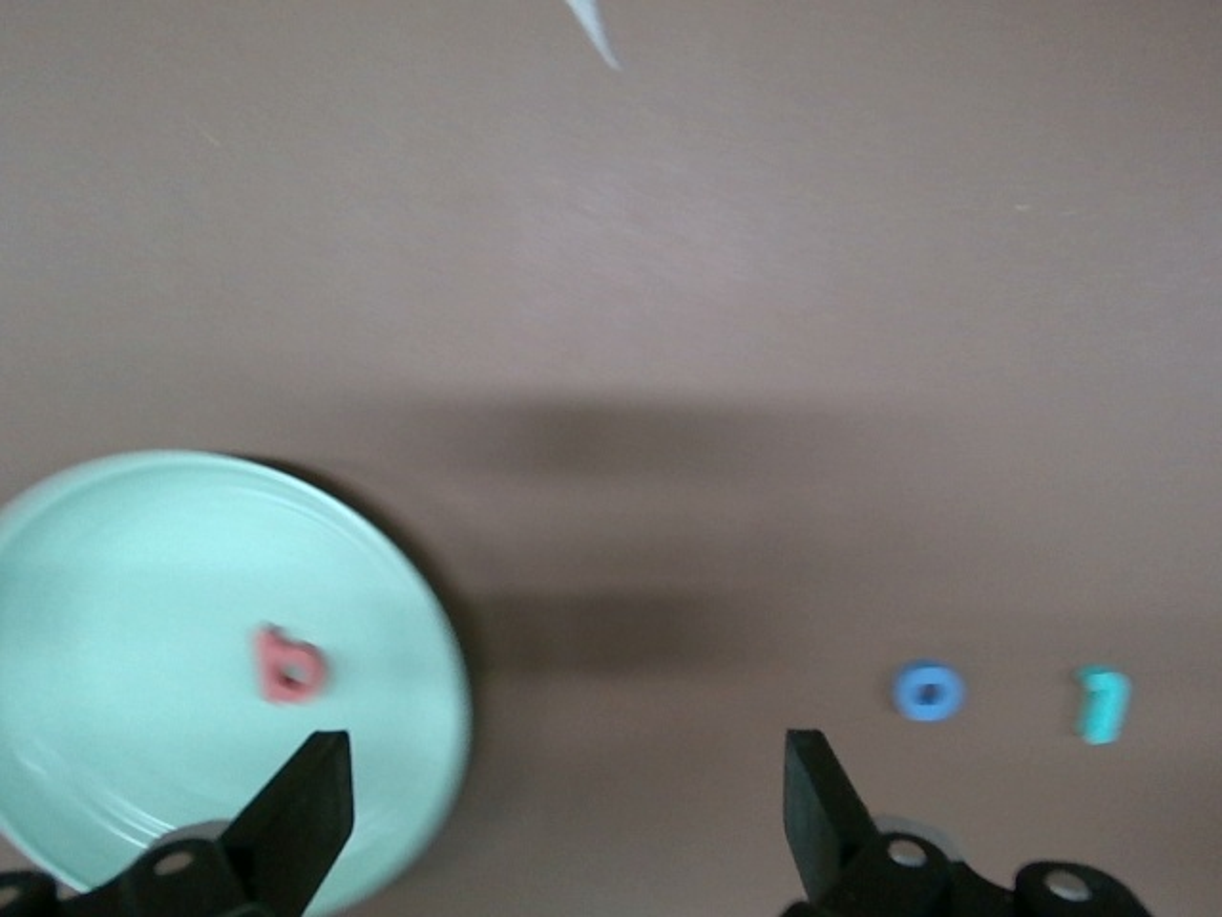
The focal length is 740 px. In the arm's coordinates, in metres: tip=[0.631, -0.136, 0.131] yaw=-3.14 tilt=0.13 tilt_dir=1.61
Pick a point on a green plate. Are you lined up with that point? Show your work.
Green plate: at (146, 562)
Going straight down, the gripper lands at: (589, 547)
Error right in the image ≈ -0.176 m
Error up in the image ≈ -0.001 m
Image right, in the arm's axes = (cos(yaw), sin(yaw)) = (cos(-3.14), sin(-3.14)) = (-1.000, -0.002)
Image up, in the arm's axes = (-sin(yaw), cos(yaw)) = (0.002, -1.000)
Move = error right × image right + error up × image up = -0.176 × (-1.000, -0.002) + (-0.001) × (0.002, -1.000) = (0.176, 0.001) m
New position = tip + move = (0.631, -0.136) + (0.176, 0.001) = (0.807, -0.135) m
Length of the move = √(0.176² + 0.001²) = 0.176 m
Lined up (within 0.02 m)? 0.176 ≥ 0.02, so no
